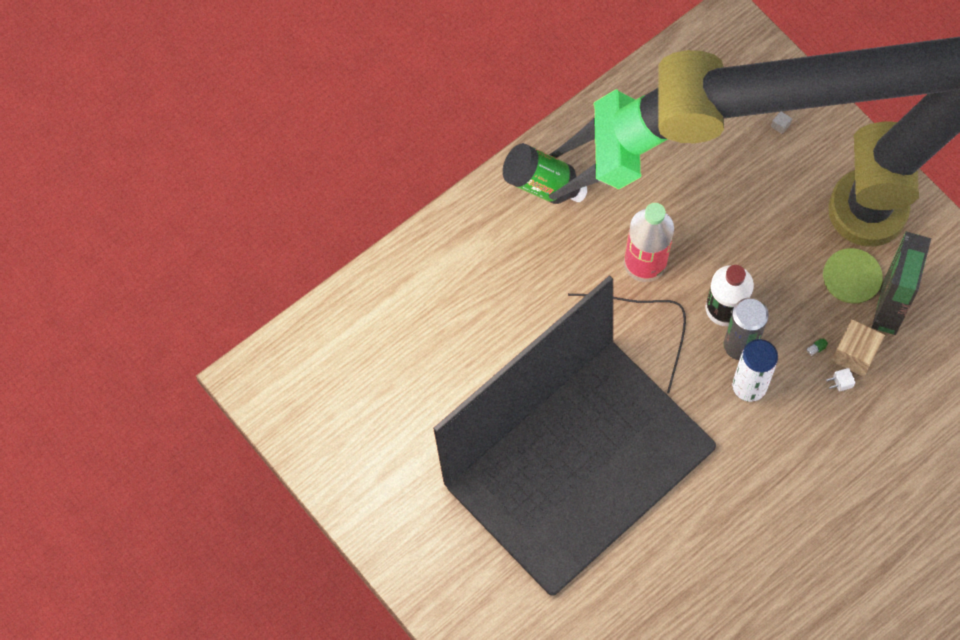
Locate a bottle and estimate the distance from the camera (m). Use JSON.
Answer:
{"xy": [649, 243], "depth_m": 3.290}

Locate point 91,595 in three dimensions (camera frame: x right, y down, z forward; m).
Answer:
(-0.738, 0.524, 4.144)

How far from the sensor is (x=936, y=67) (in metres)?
3.000

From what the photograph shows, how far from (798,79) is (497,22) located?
1622mm

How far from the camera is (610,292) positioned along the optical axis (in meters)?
3.208

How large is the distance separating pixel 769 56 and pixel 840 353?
1.790 feet

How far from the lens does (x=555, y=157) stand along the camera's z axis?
11.154 ft

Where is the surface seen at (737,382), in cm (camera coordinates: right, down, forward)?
(39.0, 9.5, 330.6)

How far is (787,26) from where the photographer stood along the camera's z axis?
4.626m

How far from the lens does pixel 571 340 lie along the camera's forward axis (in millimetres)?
3226

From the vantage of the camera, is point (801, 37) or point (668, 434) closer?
point (668, 434)

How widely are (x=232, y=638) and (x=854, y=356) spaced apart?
141.9 centimetres

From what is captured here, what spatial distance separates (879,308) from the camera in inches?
131.44

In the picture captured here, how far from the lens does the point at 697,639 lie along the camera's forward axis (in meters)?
3.201

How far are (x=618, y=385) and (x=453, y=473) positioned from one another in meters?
0.295

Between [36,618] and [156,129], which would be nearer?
[36,618]

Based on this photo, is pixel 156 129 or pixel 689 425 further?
pixel 156 129

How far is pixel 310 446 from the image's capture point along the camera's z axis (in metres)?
3.309
